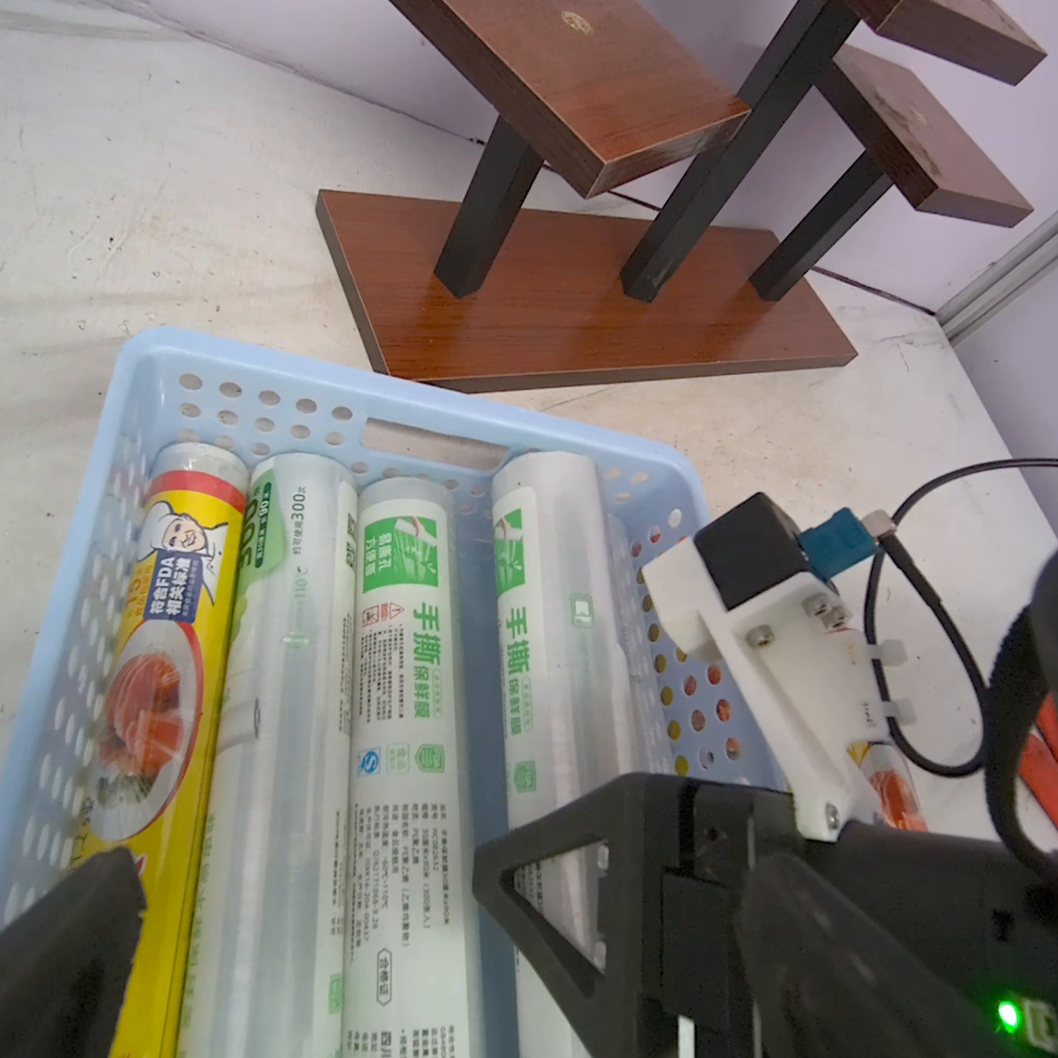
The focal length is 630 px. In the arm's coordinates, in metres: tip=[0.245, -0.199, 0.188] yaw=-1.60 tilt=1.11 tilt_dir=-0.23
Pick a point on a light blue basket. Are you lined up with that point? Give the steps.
Light blue basket: at (244, 397)
Spot straight below the gripper: (301, 941)
Gap right in the image: about -0.051 m
Gap up in the image: about 0.171 m
Image right, in the arm's axes = (cos(yaw), sin(yaw)) = (cos(-1.60), sin(-1.60)) = (-0.029, -1.000)
Image up, in the arm's axes = (-sin(yaw), cos(yaw)) = (1.000, -0.029)
Move = gap right * image right + gap up * image up = -0.051 * (-0.029, -1.000) + 0.171 * (1.000, -0.029) = (0.172, 0.046) m
Target = tip + move = (0.245, -0.199) + (0.172, 0.046) = (0.417, -0.153) m
Distance to move = sqrt(0.172^2 + 0.046^2) = 0.178 m
Lined up (within 0.02 m)? 0.178 >= 0.02, so no
